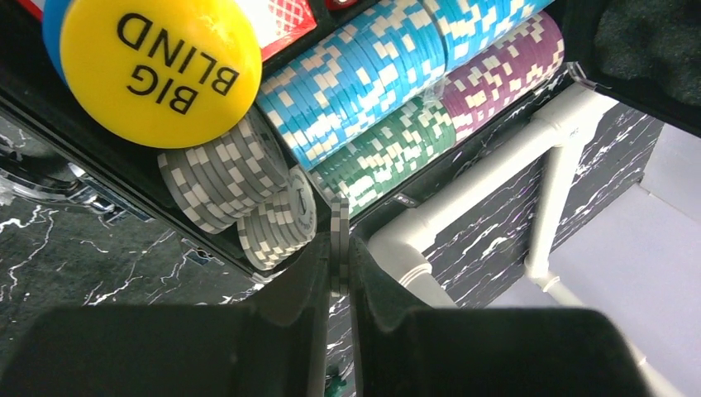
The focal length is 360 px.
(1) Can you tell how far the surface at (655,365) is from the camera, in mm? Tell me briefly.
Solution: The distance between the lens and the surface at (655,365) is 535 mm.
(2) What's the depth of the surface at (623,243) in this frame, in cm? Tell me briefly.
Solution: The surface at (623,243) sits 62.1 cm from the camera.
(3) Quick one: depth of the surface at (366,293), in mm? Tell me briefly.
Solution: The camera sees the surface at (366,293) at a depth of 88 mm.
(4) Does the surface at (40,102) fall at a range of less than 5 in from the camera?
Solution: Yes.
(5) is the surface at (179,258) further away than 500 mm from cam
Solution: No.
